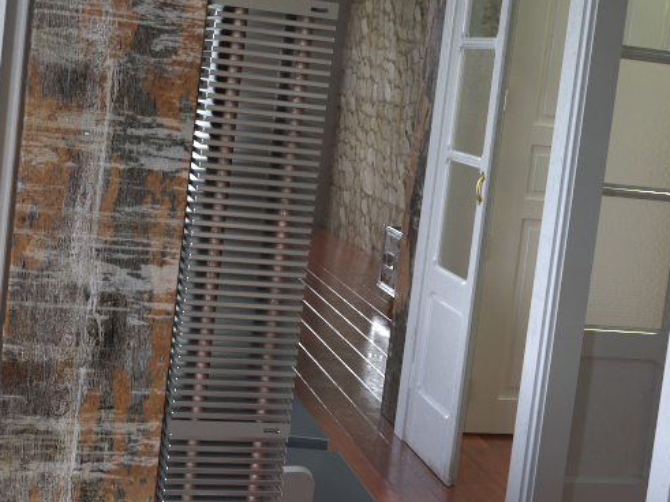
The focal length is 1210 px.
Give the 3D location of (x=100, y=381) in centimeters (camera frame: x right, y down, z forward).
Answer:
(-22, 12, 113)

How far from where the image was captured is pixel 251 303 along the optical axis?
1.13m

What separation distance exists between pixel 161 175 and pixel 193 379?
191 mm

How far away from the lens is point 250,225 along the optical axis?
3.66ft

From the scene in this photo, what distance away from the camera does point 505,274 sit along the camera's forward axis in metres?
4.97

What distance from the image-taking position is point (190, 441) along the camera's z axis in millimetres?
1148

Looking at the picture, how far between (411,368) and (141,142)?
3.81 m

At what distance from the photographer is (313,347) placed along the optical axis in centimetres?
632

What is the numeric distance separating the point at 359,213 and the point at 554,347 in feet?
21.3

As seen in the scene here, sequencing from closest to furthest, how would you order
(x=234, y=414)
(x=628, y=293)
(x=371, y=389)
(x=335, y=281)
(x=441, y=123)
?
(x=234, y=414)
(x=628, y=293)
(x=441, y=123)
(x=371, y=389)
(x=335, y=281)

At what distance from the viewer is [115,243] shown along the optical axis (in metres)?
1.11

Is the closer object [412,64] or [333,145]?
[412,64]

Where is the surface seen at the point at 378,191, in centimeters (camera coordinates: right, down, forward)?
(35, -48, 968)

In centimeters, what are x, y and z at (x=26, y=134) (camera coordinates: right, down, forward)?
(-27, -10, 108)

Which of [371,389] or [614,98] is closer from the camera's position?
[614,98]

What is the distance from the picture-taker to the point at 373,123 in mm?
9916

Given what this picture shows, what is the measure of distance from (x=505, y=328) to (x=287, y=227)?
3.97 meters

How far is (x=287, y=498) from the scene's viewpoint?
1585 millimetres

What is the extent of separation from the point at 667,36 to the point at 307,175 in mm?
2873

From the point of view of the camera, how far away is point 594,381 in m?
3.86

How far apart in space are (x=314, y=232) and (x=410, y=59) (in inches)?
85.1

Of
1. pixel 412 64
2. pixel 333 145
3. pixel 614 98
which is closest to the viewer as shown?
pixel 614 98
